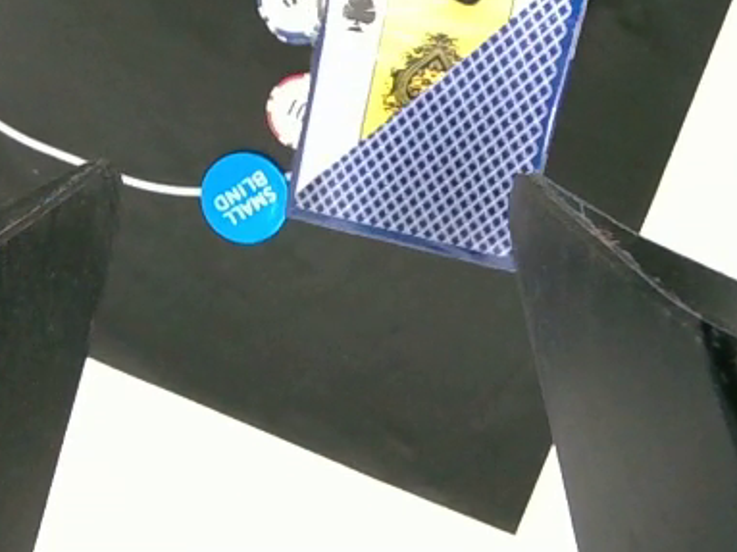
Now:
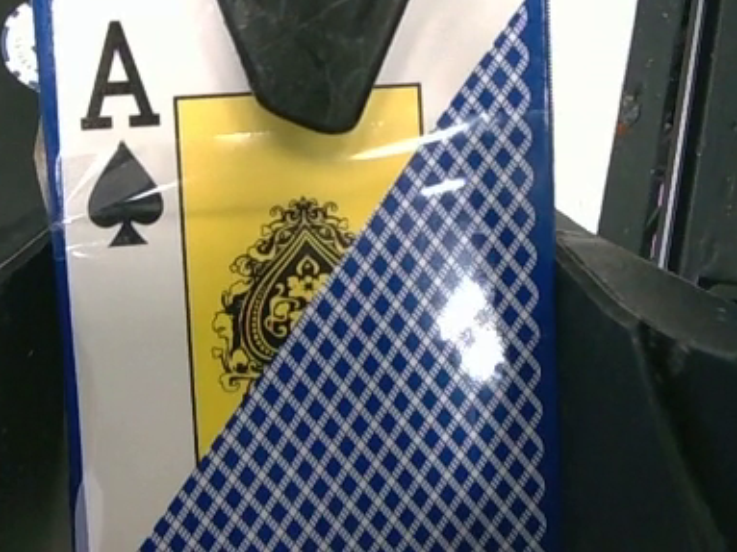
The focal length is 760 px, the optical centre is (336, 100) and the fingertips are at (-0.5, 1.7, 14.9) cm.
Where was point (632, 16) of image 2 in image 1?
out of view
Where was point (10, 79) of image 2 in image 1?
[259, 22]
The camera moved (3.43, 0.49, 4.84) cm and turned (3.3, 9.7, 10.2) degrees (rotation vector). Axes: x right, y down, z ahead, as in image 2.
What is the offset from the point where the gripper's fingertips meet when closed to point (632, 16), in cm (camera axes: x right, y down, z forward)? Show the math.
In image 1: out of view, so can't triangulate
Depth ≈ 35.8 cm
Right of the camera = (x - centre x) · depth / focal length = (632 - 336) · 35.8 / 760 = 13.9 cm
Down from the camera = (y - centre y) · depth / focal length = (16 - 100) · 35.8 / 760 = -4.0 cm
Offset = (right, down, depth) - fingertips = (13.9, -4.0, 35.8) - (-0.5, 1.7, 14.9) = (14.4, -5.7, 20.9) cm
Between the fingers? no
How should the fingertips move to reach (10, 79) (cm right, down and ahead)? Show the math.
In image 1: (259, 22)
Lens distortion: small
Without the rotation = (259, 22) rotated by (-3.3, -9.7, -10.2) degrees = (117, 91)
Shift in x = 117 - 10 = 107 px
Pixels from centre = 117 - 336 = -219 px
Depth = (focal length · move right - pixels from centre · move ahead) / shift = (760 · 3.43 - (-219) · 4.84) / 107 = (2606.8 - (-1059.96)) / 107 = 3666.76 / 107 = 34.3 cm
Right of the camera = (x - centre x) · depth / focal length = (10 - 336) · 34.3 / 760 = -14.7 cm
Down from the camera = (y - centre y) · depth / focal length = (79 - 100) · 34.3 / 760 = -0.9 cm
Offset = (right, down, depth) - fingertips = (-14.7, -0.9, 34.3) - (-0.5, 1.7, 14.9) = (-14.2, -2.6, 19.4) cm
Between the fingers? no
